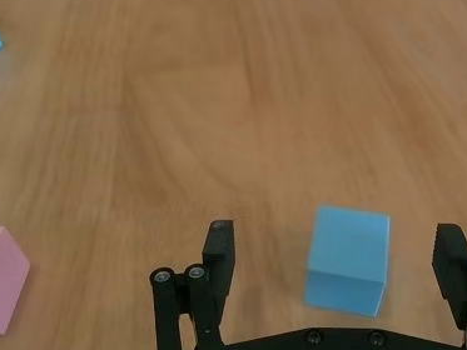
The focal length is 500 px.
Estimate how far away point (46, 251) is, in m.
0.218
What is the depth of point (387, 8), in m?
0.374
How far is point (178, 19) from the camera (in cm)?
35.5
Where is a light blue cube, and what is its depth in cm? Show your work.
Position in the image: (348, 256)
Endpoints: (341, 310), (357, 210)
Apparent span = √((357 - 341)² + (310 - 210)²) = 101 px
True span ≈ 4.1 cm
Distance = focal length × true span / apparent span = 500 × 4.1 / 101 = 20.3 cm
